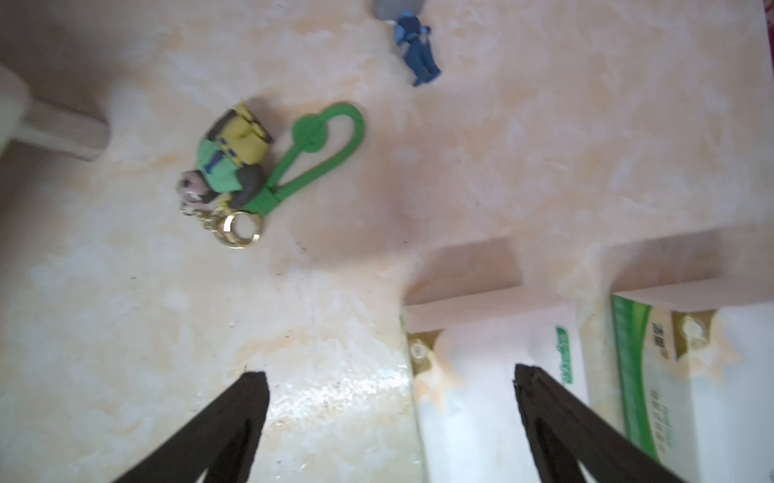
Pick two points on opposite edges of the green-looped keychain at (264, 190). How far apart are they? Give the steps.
Physical size ≈ 11.9 cm
Edge pixels: (215, 235), (356, 108)
Size in the image = √((356 − 215)² + (235 − 108)²) = 190 px
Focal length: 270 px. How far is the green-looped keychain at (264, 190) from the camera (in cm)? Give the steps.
Depth = focal length × physical size ÷ size in the image = 270 × 11.9 ÷ 190 = 16.9 cm
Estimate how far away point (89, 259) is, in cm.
17.6
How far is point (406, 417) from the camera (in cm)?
18.6
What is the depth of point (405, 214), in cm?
18.6
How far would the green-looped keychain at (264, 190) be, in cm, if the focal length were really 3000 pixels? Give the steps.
Depth = focal length × physical size ÷ size in the image = 3000 × 11.9 ÷ 190 = 187.9 cm
